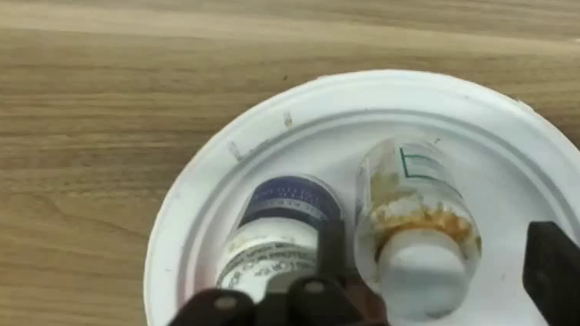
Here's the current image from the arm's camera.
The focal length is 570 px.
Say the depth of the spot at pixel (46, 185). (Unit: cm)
27.3 cm

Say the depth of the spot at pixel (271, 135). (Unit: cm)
23.4 cm

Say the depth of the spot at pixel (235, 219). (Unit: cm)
24.9 cm

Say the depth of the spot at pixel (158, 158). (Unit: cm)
26.3 cm

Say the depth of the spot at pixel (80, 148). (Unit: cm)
26.6 cm

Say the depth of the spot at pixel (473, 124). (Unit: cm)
22.9 cm

